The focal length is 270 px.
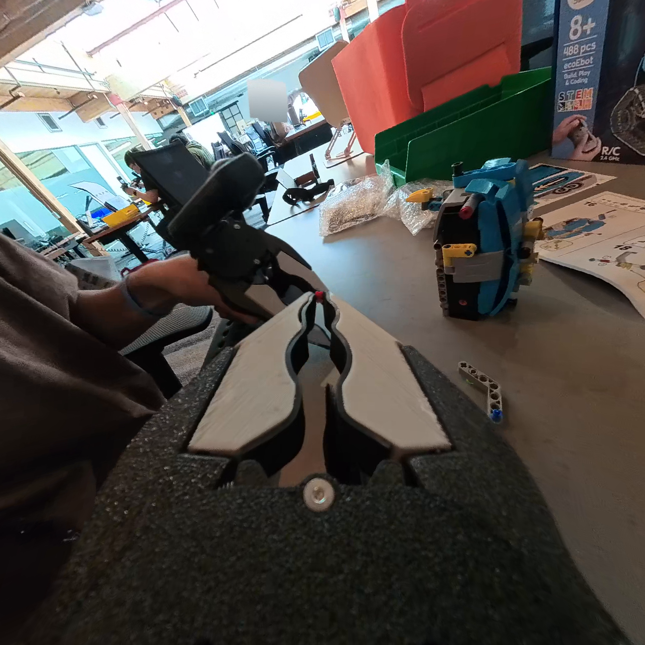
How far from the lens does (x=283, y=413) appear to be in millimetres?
72

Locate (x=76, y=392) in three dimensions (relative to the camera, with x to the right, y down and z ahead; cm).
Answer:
(-25.8, 7.3, 28.3)

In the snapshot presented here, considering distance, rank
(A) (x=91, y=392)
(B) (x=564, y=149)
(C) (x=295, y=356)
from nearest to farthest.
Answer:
(C) (x=295, y=356) → (A) (x=91, y=392) → (B) (x=564, y=149)

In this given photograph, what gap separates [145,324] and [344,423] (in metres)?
0.37

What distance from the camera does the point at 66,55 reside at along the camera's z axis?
14.991 ft

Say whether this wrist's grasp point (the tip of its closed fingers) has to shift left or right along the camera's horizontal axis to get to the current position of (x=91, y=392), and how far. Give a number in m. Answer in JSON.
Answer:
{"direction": "left", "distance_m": 0.253}

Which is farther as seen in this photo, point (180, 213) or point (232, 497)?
point (180, 213)

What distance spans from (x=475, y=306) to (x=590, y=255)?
0.12 m

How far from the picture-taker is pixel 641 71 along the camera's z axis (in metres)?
0.29

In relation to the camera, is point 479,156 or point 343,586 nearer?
point 343,586

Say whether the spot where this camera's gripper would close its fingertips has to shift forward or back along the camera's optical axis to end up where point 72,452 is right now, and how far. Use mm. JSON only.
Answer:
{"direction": "forward", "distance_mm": 117}

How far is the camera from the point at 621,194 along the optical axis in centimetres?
30.8

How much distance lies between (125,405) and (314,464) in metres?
0.27

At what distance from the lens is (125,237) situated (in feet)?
9.80

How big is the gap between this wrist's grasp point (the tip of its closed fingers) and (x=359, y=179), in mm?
650

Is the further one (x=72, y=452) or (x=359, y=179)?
(x=359, y=179)

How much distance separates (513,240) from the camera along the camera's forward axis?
18.4 centimetres

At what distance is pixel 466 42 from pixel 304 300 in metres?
0.73

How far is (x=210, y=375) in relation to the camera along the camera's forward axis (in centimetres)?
8.4

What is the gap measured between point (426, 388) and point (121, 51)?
7.63 meters

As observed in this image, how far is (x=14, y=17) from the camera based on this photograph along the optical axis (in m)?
3.52

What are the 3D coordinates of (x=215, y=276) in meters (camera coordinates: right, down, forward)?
(-0.099, -0.042, 0.249)

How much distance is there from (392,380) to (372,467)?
24mm

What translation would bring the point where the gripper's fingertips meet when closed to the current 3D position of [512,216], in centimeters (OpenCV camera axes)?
(12.6, -5.5, 2.6)

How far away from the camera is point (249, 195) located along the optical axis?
8.12 inches

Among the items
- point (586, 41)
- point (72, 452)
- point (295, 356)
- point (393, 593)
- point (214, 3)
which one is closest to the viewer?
point (393, 593)

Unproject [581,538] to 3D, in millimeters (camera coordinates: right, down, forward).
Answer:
(125, 104, 130)
